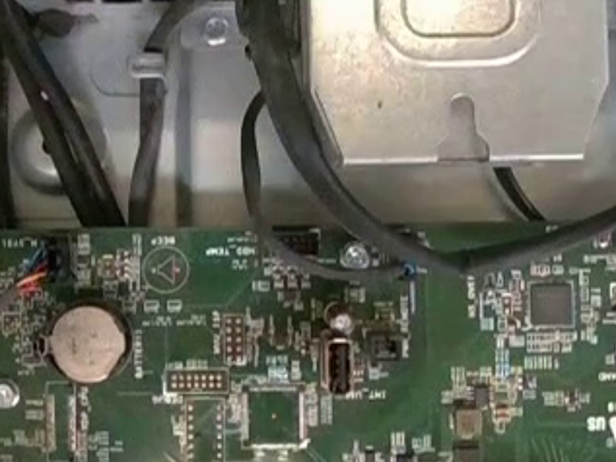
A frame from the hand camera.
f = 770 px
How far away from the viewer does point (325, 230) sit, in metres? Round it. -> 0.21 metres.
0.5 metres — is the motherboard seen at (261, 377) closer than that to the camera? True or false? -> True.
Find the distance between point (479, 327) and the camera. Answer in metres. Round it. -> 0.21 metres.
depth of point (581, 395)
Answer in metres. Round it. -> 0.21 metres.
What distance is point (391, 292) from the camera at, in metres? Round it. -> 0.21 metres.
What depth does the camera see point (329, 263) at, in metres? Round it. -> 0.21 metres.
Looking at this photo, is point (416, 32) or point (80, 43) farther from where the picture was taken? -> Point (80, 43).
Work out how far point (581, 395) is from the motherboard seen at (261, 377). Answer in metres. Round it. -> 0.08 metres.
